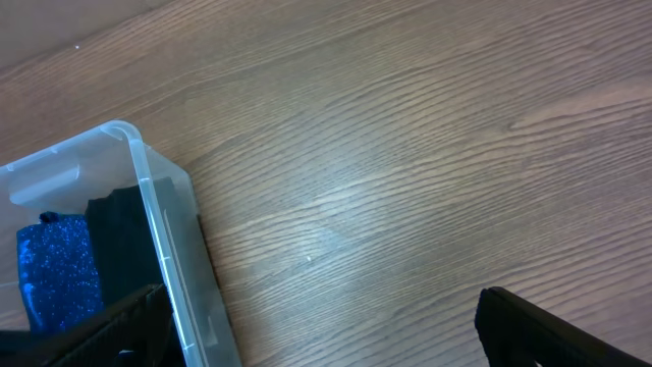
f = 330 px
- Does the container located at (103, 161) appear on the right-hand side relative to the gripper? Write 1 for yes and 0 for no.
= 0
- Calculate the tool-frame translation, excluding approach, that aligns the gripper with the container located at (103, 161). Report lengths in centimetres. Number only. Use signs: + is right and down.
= [-25.1, 6.2]
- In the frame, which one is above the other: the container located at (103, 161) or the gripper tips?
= the container located at (103, 161)
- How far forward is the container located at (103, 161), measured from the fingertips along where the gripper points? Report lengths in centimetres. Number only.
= 27.4
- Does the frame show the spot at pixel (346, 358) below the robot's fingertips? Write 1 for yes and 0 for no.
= 1
